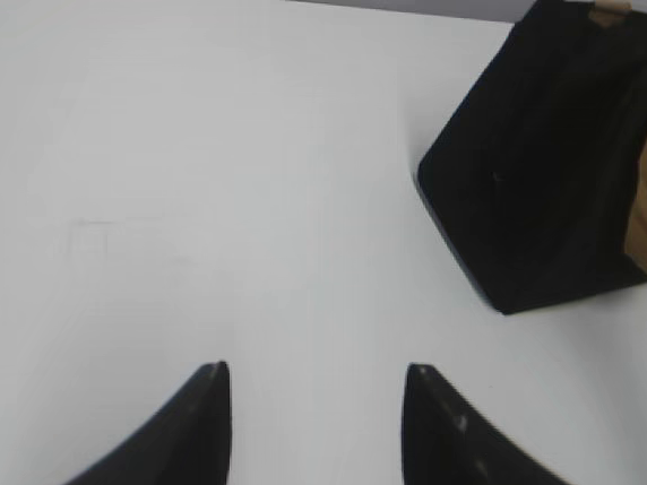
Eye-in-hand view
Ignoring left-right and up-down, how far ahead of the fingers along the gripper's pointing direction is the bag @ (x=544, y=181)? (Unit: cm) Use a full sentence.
The forward offset of the bag @ (x=544, y=181) from the gripper's fingertips along the approach axis is 26.3 centimeters.
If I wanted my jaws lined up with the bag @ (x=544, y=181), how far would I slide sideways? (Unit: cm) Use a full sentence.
The horizontal offset in the image from the tool tip to the bag @ (x=544, y=181) is 15.1 centimeters right.
